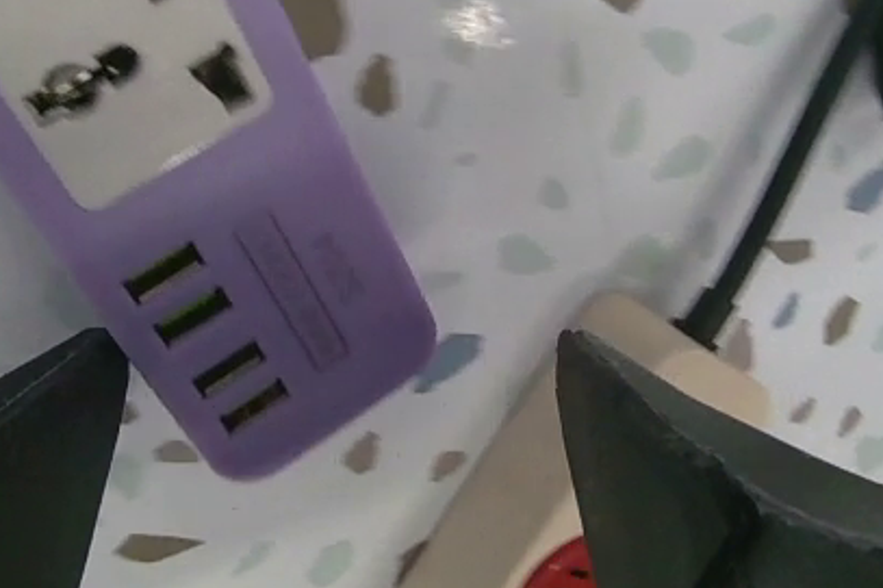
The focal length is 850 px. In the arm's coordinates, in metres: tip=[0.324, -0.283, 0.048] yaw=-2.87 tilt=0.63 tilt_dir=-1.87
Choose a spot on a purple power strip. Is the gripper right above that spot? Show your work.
Purple power strip: at (252, 246)
Where the gripper would land: (337, 342)
Offset right in the picture ≈ -0.014 m
Offset up in the picture ≈ 0.021 m
Picture right, in the arm's axes = (cos(yaw), sin(yaw)) = (cos(-2.87), sin(-2.87)) = (-0.963, -0.268)
Picture up, in the arm's axes = (-sin(yaw), cos(yaw)) = (0.268, -0.963)
Move = offset right × picture right + offset up × picture up = -0.014 × (-0.963, -0.268) + 0.021 × (0.268, -0.963) = (0.019, -0.016) m
Target = tip + move = (0.324, -0.283) + (0.019, -0.016) = (0.343, -0.299) m
Length of the move = √(0.019² + (-0.016)²) = 0.025 m
Lined up (within 0.02 m)? 0.025 ≥ 0.02, so no
